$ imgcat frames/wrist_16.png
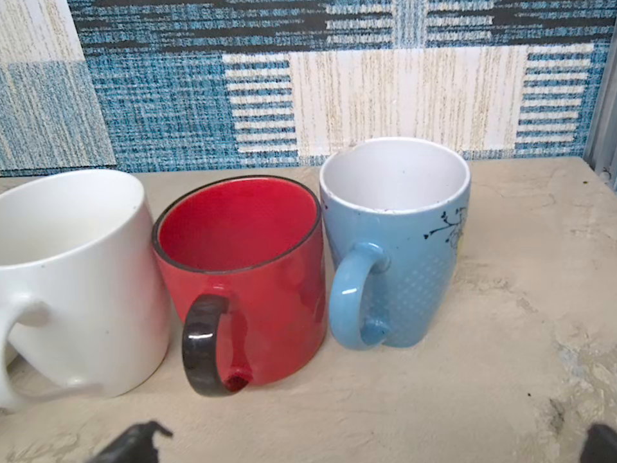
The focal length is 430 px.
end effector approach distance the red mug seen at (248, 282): 0.105 metres
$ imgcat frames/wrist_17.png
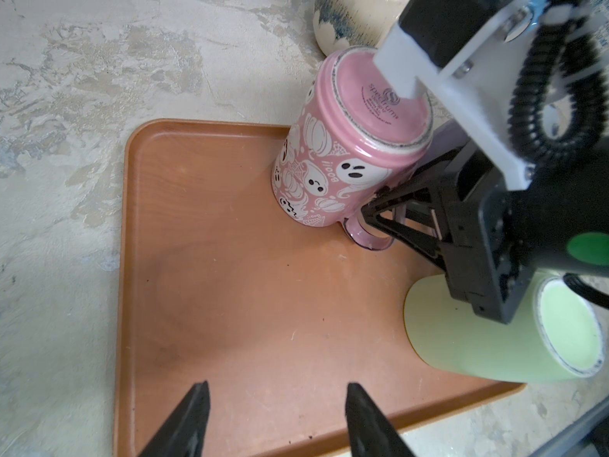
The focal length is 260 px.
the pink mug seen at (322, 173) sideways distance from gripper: 0.033 metres right
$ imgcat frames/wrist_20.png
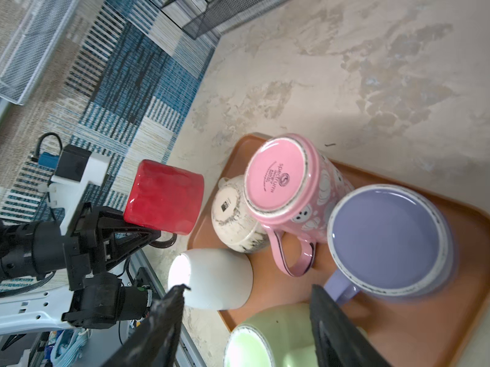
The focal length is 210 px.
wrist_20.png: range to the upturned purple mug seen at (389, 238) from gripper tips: 0.113 metres
